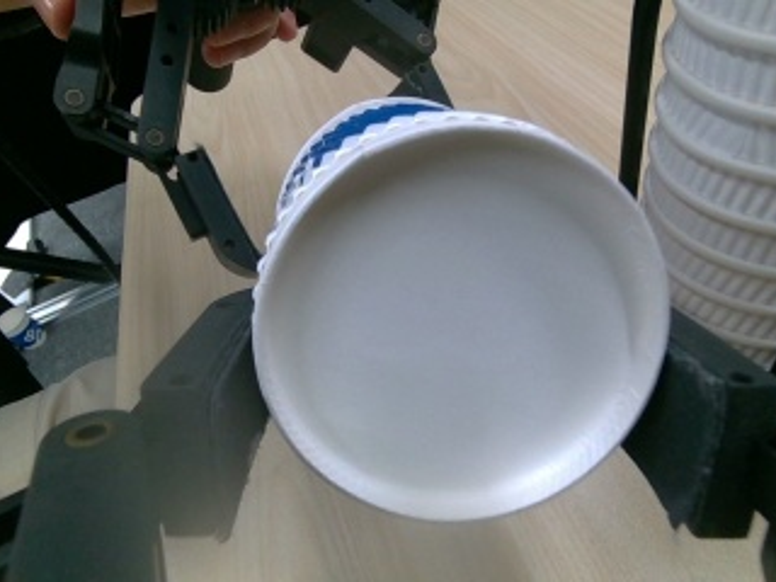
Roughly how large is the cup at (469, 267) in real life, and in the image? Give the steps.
True size: about 5.5 cm
Edges: (420, 518), (500, 116)
Apparent size = sqrt((500 - 420)^2 + (518 - 116)^2) = 410 px
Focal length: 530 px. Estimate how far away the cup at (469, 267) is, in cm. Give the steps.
Distance from the camera = focal length * true size / apparent size = 530 * 5.5 / 410 = 7.1 cm
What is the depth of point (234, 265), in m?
0.15
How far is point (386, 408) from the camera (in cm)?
7.5
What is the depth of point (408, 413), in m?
0.07
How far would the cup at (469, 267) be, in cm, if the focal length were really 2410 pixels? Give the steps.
Distance from the camera = focal length * true size / apparent size = 2410 * 5.5 / 410 = 32.3 cm
